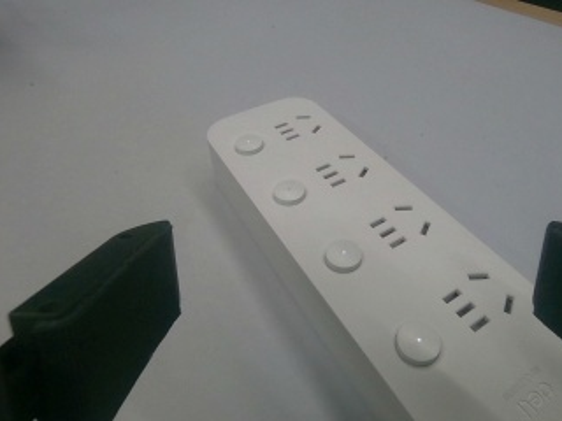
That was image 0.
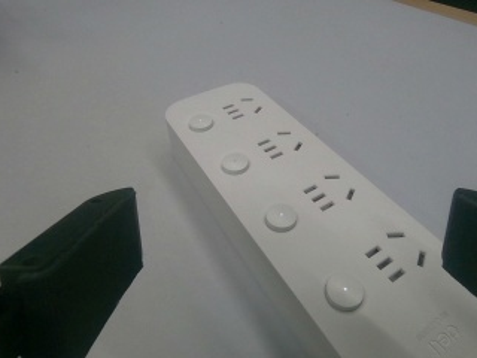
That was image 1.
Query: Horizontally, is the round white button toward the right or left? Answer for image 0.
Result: Right
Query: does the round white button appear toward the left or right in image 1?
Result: Right
